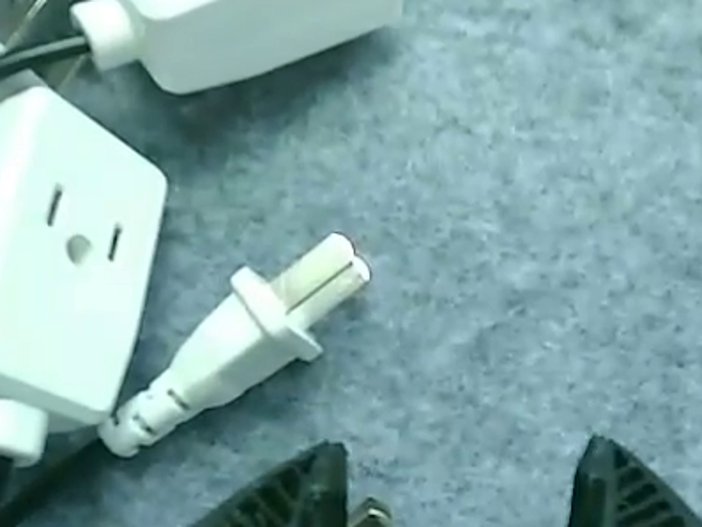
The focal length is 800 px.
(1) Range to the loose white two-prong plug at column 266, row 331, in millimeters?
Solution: 129
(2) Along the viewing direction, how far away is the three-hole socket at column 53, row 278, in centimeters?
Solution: 12.1
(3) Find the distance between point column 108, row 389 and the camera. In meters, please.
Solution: 0.124
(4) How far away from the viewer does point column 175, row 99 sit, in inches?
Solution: 6.2
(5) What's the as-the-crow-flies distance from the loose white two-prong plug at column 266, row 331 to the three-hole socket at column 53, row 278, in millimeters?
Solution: 32
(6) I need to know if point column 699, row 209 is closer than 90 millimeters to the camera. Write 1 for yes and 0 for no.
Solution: 0
